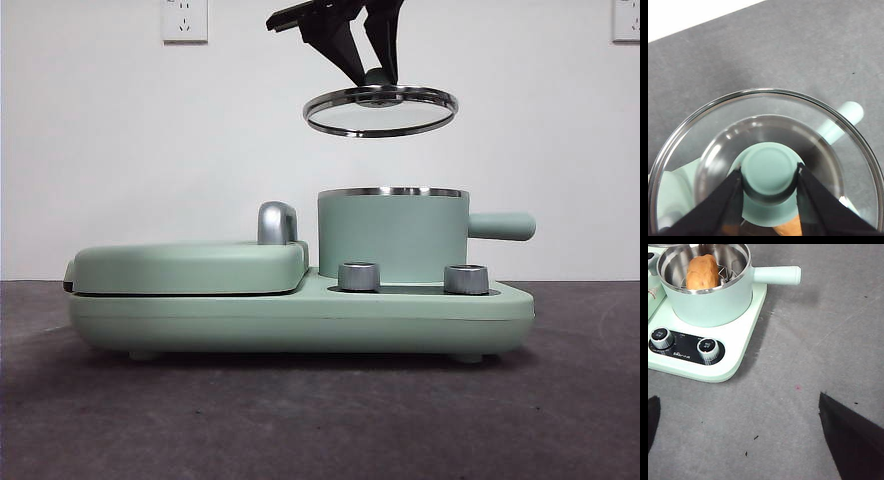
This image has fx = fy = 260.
| the orange-brown potato located at (702, 271) lateral side relative to the gripper | left |
| fingers to the orange-brown potato located at (702, 271) forward along the tool axis (metres) | 0.319 |
| Aim at the orange-brown potato located at (702, 271) image vertical direction | up |
